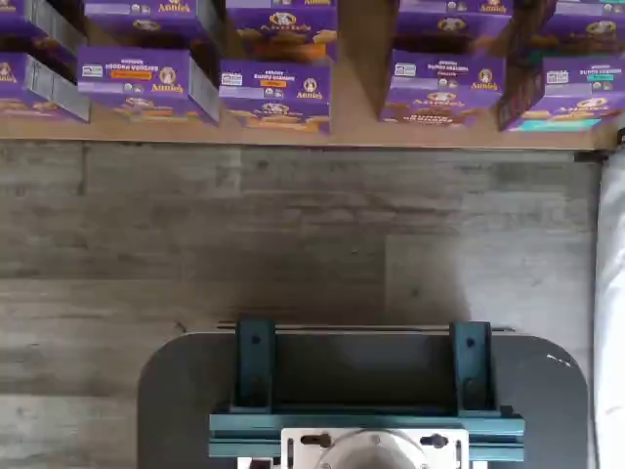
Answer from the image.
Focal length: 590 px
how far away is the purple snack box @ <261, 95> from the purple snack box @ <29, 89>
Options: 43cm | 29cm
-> 29cm
